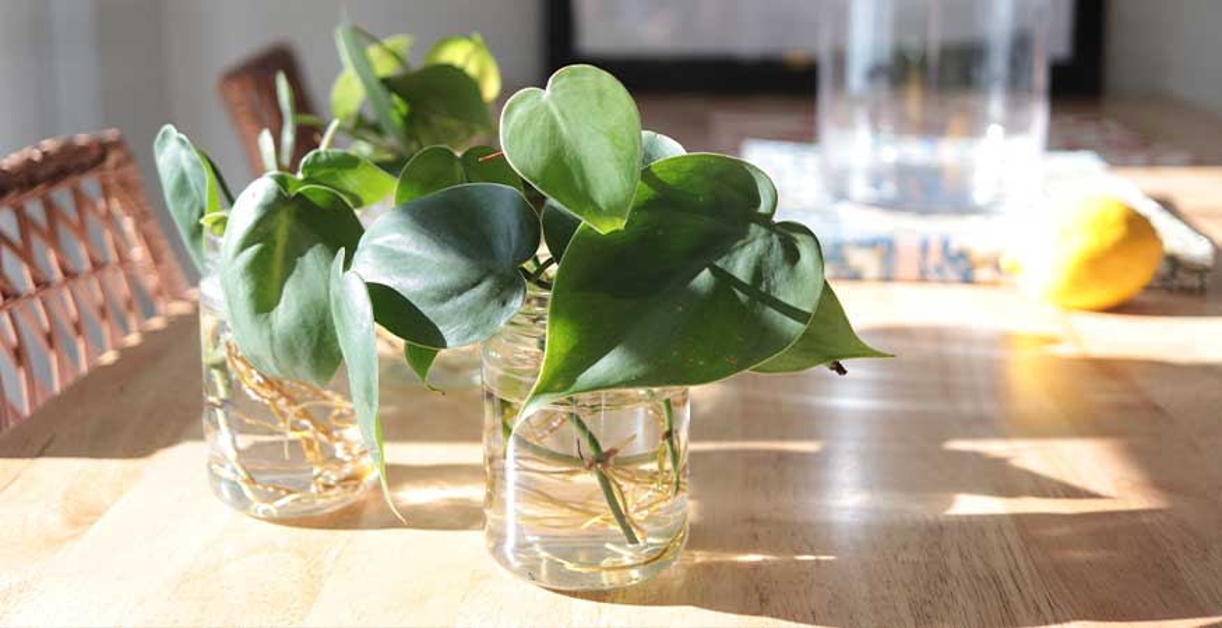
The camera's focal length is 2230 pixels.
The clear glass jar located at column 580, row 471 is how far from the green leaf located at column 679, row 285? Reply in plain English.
I'd say 10.5 centimeters.
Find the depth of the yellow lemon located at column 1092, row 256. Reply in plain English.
Looks like 120.4 centimeters.
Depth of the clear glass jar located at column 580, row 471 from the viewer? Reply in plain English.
Estimated at 80.7 centimeters.
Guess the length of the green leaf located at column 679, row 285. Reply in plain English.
Roughly 10.8 centimeters at its longest.
